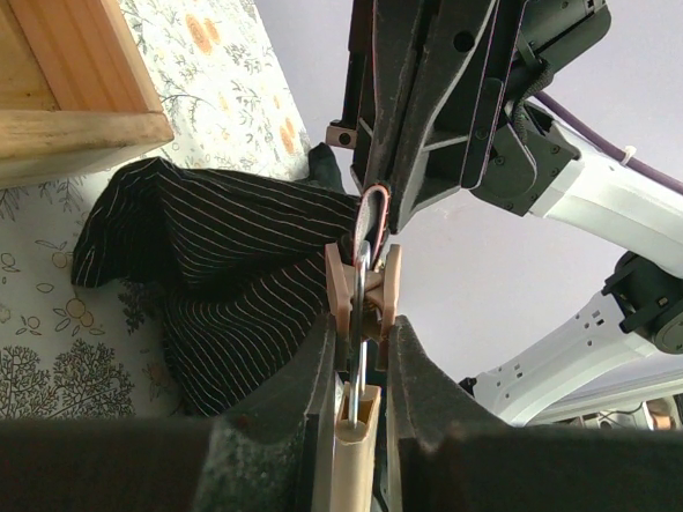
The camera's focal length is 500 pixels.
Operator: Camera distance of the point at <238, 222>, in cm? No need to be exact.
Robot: Around 23 cm.
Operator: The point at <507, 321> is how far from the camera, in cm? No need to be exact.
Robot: Around 88 cm.
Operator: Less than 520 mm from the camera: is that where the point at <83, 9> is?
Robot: Yes.
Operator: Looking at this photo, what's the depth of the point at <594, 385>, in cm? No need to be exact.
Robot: Around 88 cm.
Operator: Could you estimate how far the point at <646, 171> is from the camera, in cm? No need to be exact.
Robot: Around 39 cm.
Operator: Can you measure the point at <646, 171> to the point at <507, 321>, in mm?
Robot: Around 526 mm.
